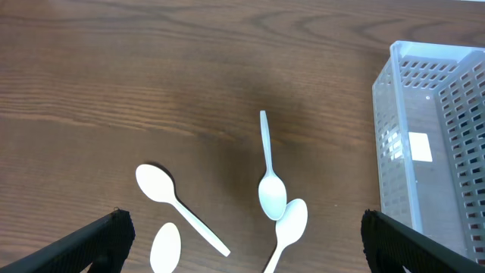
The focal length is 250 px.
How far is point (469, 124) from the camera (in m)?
0.330
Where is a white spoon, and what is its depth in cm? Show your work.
Position in the image: (167, 246)
Endpoints: (151, 247), (180, 247)
Apparent size = 180 - 151 = 29 px
Actual size ≈ 3.7 cm
Distance = focal length × actual size / apparent size = 250 × 3.7 / 29 = 31.9 cm
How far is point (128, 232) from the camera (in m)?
0.094
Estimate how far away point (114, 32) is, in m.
0.465
